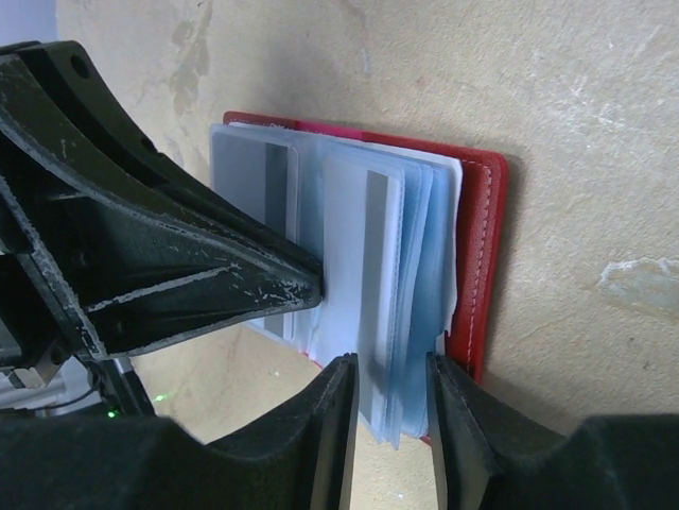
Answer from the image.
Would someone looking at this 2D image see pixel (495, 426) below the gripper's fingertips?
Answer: yes
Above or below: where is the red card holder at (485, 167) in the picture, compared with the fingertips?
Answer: above
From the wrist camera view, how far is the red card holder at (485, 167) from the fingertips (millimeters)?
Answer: 62
